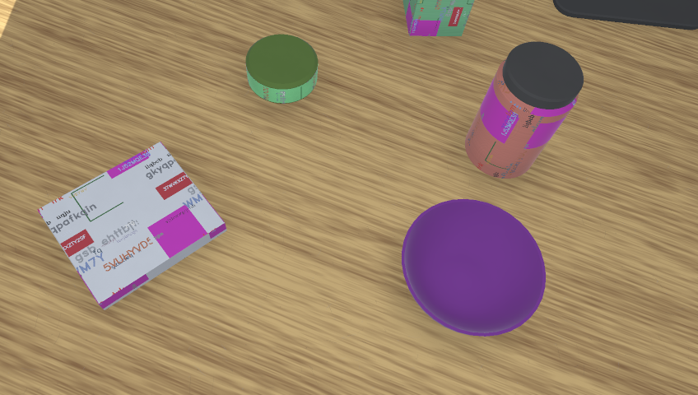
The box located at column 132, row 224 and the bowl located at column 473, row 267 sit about 34.9 centimetres from each other.
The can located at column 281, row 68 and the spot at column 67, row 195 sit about 26.7 centimetres from each other.
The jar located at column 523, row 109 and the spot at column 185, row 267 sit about 36.6 centimetres from each other.
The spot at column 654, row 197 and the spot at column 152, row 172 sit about 56.6 centimetres from each other.
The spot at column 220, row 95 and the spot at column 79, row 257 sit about 24.6 centimetres from each other.
